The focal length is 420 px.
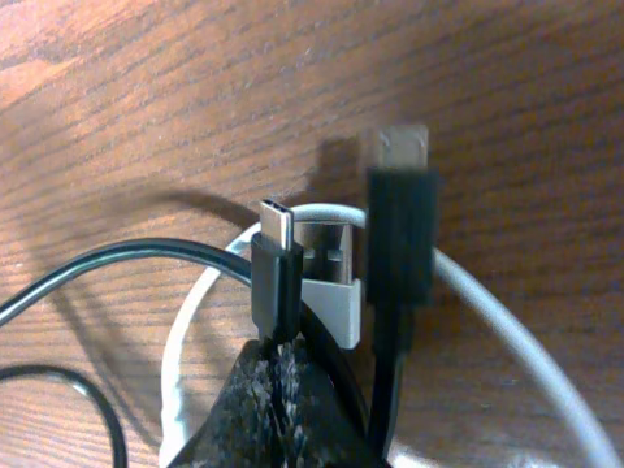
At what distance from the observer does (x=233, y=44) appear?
91 millimetres

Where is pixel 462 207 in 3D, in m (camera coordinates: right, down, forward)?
(0.026, -0.005, 0.078)

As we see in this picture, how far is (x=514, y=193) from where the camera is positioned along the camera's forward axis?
2.91 inches

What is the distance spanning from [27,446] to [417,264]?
0.588 ft

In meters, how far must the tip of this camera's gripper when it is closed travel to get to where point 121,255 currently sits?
0.052

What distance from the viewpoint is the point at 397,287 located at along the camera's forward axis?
0.245ft

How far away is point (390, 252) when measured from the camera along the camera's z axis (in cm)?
7.4

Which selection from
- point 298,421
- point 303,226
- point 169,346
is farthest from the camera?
point 169,346

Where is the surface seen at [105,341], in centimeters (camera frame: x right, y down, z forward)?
(-6.5, 3.4, 12.7)

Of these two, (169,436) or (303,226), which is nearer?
(303,226)

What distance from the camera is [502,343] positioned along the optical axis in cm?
7.9

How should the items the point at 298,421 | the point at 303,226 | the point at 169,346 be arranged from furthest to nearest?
the point at 169,346 > the point at 303,226 > the point at 298,421

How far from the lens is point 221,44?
9.2cm

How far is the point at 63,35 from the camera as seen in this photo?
11.2cm

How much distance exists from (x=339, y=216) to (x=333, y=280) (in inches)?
0.51

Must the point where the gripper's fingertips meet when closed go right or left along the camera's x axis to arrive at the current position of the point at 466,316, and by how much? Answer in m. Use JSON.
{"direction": "right", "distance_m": 0.038}

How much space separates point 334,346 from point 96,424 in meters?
0.103

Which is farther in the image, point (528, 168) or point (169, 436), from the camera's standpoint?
point (169, 436)

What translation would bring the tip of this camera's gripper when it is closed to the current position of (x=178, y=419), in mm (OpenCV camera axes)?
(-29, 19, 24)

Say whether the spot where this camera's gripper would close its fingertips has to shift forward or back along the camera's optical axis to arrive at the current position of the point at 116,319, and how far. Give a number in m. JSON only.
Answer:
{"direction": "forward", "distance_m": 0.029}

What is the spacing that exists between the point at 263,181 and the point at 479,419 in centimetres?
6.4

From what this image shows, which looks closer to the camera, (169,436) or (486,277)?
(486,277)

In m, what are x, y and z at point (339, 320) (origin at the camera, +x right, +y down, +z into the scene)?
(0.005, 0.017, 0.084)

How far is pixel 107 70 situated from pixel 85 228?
0.047 m

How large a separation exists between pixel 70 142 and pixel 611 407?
140mm

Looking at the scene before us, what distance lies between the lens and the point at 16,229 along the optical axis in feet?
0.453

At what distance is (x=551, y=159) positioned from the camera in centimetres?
7.1
